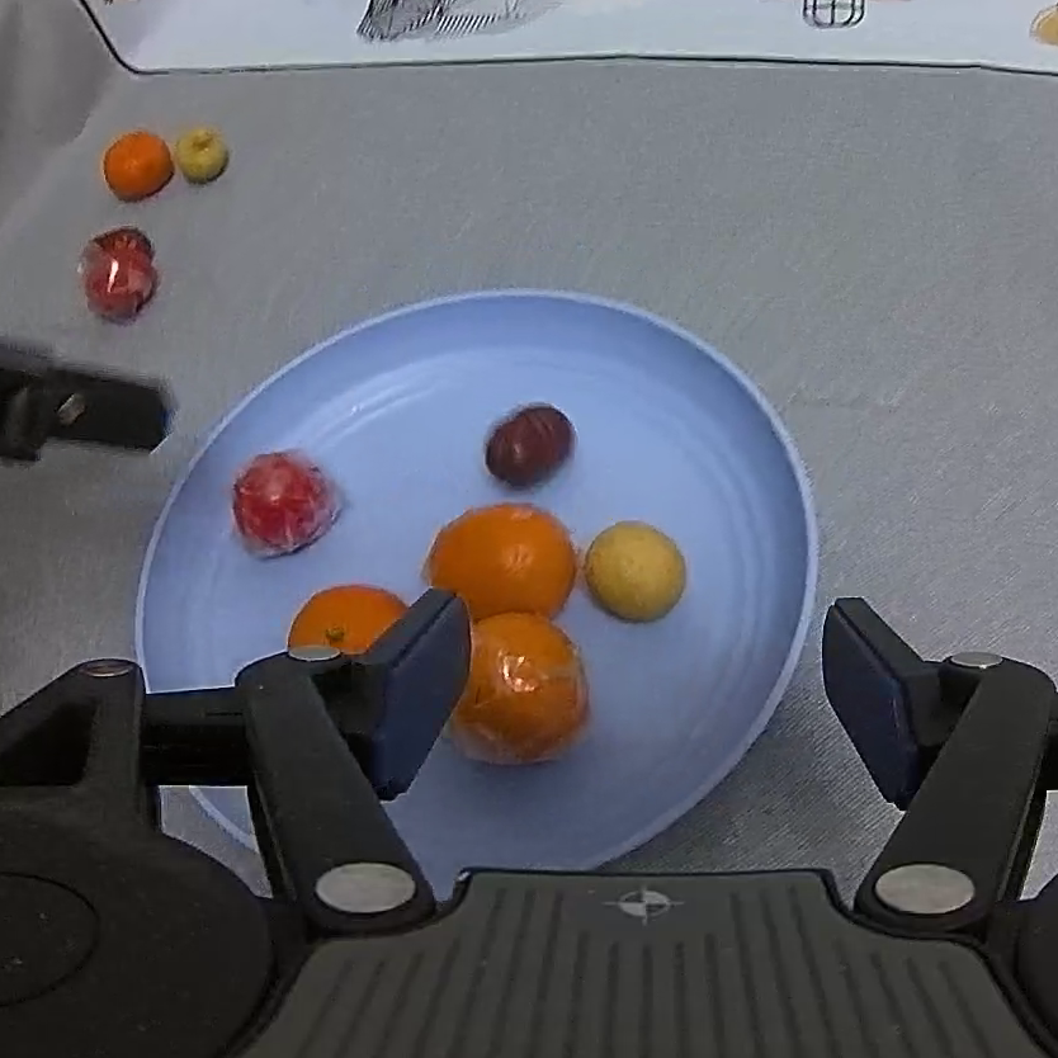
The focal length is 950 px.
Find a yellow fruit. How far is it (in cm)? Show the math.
Pixel: (636, 571)
Opposite edges: (582, 572), (686, 572)
Size in pixels = 686 − 582 = 104 px
Physical size ≈ 2.8 cm
Depth = focal length × physical size ÷ size in pixels = 950 × 2.8 ÷ 104 = 25.6 cm
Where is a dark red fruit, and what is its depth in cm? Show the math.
Pixel: (528, 443)
Opposite edges: (495, 480), (562, 413)
Size in pixels = √((562 − 495)² + (480 − 413)²) = 95 px
Physical size ≈ 2.9 cm
Depth = focal length × physical size ÷ size in pixels = 950 × 2.9 ÷ 95 = 29.0 cm
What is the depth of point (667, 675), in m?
0.245
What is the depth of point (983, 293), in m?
0.327
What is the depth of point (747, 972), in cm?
5.0
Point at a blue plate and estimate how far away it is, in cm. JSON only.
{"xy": [719, 430], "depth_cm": 28.4}
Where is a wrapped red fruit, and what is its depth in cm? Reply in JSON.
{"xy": [283, 504], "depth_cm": 27.3}
